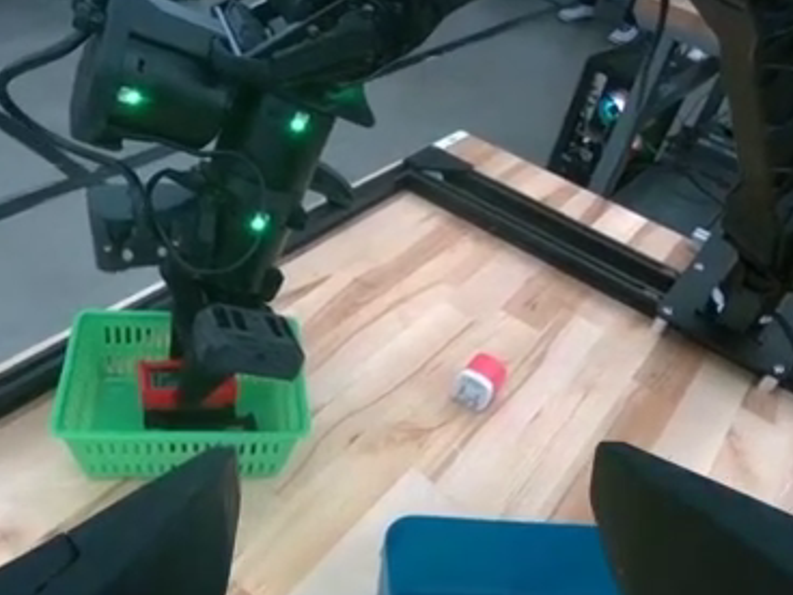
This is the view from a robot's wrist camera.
How far laterally do the gripper fingers have to travel to be aligned with the basket @ <147, 453>?
[A] 0.14 metres to the right
[B] 0.14 metres to the left
B
In the direction the gripper is pointing, how far off is the basket @ <147, 453>?
[A] 0.63 metres
[B] 0.06 metres
[C] 0.29 metres
[D] 0.13 metres
C
